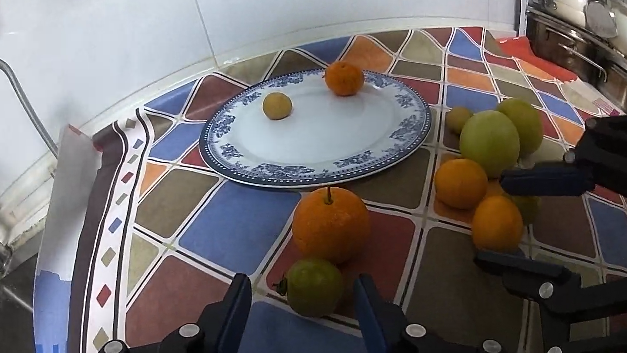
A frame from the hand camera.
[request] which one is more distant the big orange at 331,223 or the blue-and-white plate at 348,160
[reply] the blue-and-white plate
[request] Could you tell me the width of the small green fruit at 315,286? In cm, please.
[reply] ~2.9 cm
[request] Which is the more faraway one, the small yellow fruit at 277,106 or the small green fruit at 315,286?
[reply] the small yellow fruit
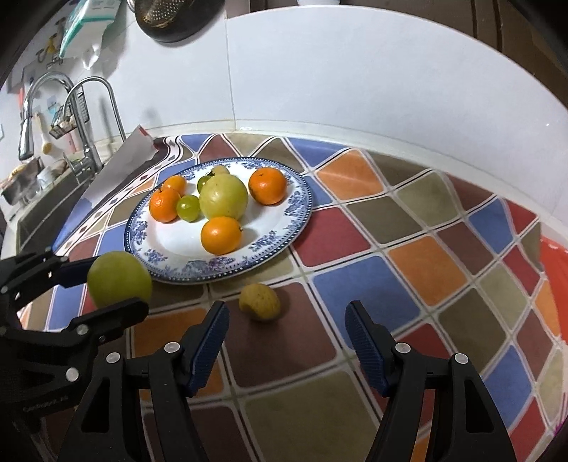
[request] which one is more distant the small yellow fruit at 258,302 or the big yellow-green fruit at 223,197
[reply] the big yellow-green fruit
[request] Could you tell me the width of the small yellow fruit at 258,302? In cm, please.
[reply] ~3.0 cm
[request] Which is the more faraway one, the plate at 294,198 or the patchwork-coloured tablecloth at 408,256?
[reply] the plate
